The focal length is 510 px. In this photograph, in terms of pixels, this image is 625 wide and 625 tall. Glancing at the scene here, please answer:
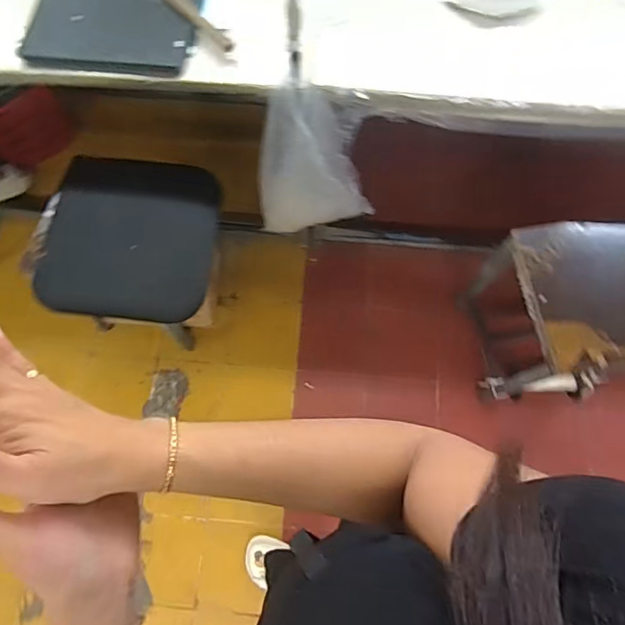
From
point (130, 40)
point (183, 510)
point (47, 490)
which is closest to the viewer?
point (47, 490)

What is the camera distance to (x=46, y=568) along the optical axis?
0.292m

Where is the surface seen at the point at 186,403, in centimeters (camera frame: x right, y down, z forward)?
(-35.1, 24.7, 143.5)

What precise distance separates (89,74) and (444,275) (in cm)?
102.7

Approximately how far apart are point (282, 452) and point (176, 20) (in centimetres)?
85.2

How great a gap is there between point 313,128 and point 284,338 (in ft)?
2.400

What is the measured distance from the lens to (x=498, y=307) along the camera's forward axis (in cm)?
127.4

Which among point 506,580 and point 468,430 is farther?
point 468,430

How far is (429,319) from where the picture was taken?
147.7cm

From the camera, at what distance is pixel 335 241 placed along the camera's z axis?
1523 mm

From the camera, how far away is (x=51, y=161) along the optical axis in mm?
1541

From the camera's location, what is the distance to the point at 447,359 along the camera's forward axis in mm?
1444

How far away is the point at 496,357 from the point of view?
1.325 metres

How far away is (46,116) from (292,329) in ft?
3.455

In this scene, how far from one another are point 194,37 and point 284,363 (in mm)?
907

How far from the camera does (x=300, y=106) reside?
890mm

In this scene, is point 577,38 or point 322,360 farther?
point 322,360

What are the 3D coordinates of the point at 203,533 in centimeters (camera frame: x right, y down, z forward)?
(-28.5, 56.8, 137.4)

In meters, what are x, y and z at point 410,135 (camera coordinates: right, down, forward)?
(0.268, -0.490, 1.376)

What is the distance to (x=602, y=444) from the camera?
4.531ft

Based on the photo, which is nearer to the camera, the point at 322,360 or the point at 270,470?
the point at 270,470

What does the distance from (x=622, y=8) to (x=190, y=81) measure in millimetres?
877

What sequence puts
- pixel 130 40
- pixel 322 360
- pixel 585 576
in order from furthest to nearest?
pixel 322 360, pixel 130 40, pixel 585 576
